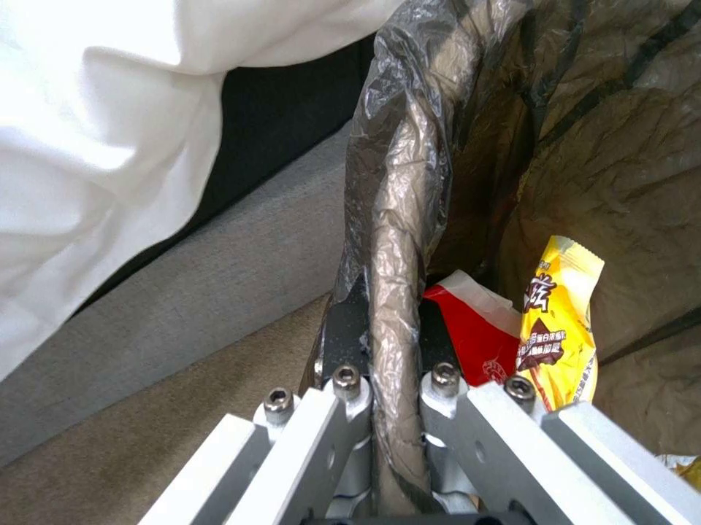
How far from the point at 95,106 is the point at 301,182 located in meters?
0.256

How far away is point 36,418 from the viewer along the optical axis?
47.1cm

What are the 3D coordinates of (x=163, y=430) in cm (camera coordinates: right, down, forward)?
(-27.0, 18.2, 51.6)

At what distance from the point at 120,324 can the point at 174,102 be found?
0.303m

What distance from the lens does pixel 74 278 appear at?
0.756ft

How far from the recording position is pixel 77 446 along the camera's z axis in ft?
1.668

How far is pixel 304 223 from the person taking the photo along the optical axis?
47.3 centimetres

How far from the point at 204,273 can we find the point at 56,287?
0.222 metres

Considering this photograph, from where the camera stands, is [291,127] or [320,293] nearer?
[291,127]

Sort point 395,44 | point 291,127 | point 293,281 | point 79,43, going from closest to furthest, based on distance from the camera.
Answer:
point 395,44
point 79,43
point 291,127
point 293,281

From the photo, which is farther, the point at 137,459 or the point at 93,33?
the point at 137,459

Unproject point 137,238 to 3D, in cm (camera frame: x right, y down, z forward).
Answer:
(-15.2, -1.4, 25.4)

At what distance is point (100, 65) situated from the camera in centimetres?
18.9

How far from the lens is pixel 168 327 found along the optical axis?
1.561ft

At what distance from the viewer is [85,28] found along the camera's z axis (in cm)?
18.0

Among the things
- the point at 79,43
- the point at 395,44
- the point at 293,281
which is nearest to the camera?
the point at 395,44

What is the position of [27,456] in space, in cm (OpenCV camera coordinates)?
(-45.9, 20.6, 50.5)

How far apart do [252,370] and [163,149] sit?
35.7 cm

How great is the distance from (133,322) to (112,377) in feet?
0.306

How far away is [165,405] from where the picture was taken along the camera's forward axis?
1.731 feet

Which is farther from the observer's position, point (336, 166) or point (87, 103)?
point (336, 166)

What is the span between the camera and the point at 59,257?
21.6 centimetres
